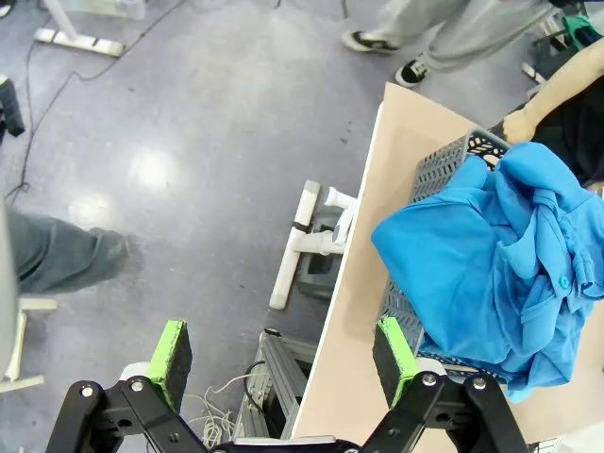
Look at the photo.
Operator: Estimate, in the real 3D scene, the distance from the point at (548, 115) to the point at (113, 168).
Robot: ~1436mm
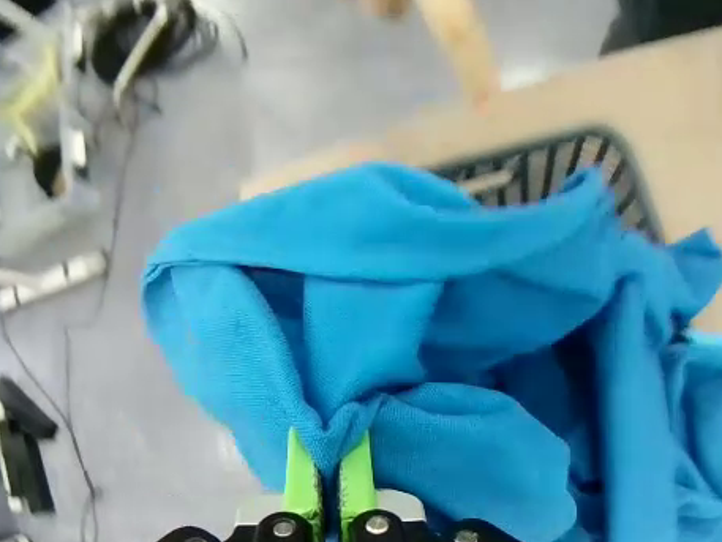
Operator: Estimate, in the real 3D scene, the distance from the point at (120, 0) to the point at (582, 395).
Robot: ~1968mm
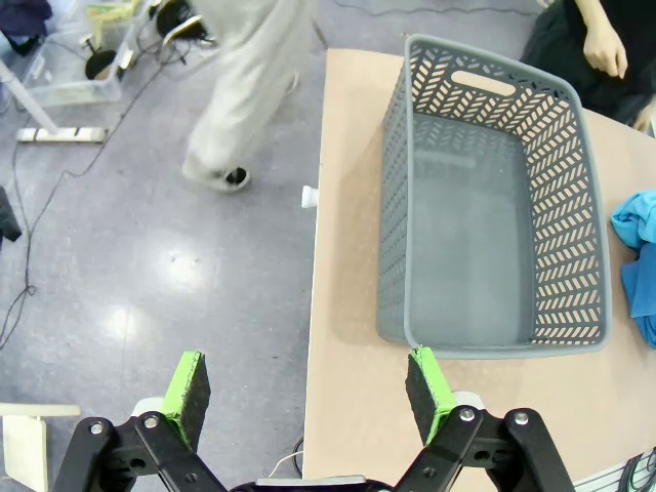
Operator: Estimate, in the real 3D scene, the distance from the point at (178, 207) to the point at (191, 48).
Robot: ~774mm
